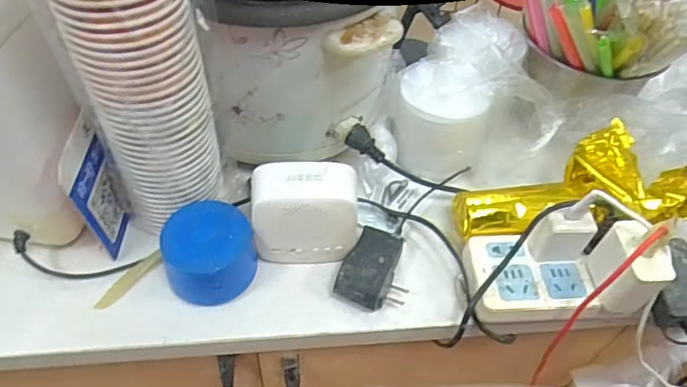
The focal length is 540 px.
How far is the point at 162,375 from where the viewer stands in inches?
47.13

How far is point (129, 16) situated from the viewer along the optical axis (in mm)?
331

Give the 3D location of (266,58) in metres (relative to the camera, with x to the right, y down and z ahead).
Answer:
(-0.062, -0.110, 0.435)

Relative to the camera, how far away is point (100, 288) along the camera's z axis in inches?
18.44

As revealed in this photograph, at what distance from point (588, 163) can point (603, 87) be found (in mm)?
122

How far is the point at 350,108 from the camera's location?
1.688ft

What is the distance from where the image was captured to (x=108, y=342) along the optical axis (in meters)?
0.437

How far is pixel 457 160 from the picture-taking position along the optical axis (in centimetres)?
54.1

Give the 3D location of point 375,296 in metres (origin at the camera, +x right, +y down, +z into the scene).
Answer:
(0.027, 0.087, 0.451)

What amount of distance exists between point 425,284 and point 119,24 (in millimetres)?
324

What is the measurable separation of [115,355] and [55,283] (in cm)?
8.6

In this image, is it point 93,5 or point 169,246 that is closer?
point 93,5

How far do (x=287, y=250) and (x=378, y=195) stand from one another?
12.2 cm

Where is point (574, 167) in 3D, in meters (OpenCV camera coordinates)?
(0.224, -0.025, 0.519)

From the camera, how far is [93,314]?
45.0 cm

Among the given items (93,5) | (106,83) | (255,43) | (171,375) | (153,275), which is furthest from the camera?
(171,375)

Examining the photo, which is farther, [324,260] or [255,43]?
[324,260]

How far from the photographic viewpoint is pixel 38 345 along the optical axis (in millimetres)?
432

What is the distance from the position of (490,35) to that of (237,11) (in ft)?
0.880

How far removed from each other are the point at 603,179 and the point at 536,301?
0.129 m

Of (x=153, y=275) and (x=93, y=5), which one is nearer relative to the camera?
(x=93, y=5)

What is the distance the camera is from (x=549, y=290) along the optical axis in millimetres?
452

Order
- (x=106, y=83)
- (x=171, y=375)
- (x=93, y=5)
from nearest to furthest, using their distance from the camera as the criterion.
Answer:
(x=93, y=5)
(x=106, y=83)
(x=171, y=375)
